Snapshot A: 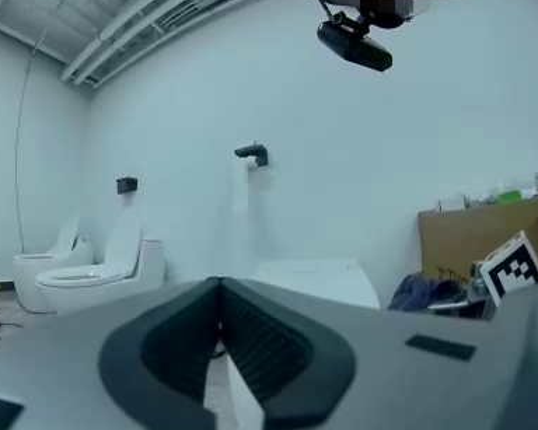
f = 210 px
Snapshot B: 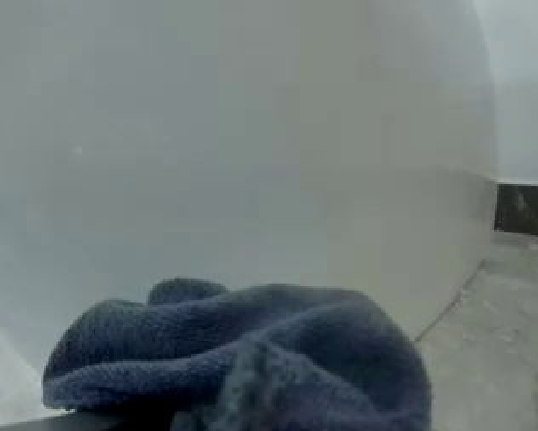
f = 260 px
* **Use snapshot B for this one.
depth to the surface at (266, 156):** 36 centimetres
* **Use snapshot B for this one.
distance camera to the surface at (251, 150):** 35 centimetres
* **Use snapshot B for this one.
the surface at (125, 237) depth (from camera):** 29 centimetres
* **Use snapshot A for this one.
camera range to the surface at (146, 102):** 150 centimetres
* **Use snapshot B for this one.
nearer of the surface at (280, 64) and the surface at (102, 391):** The surface at (102, 391)
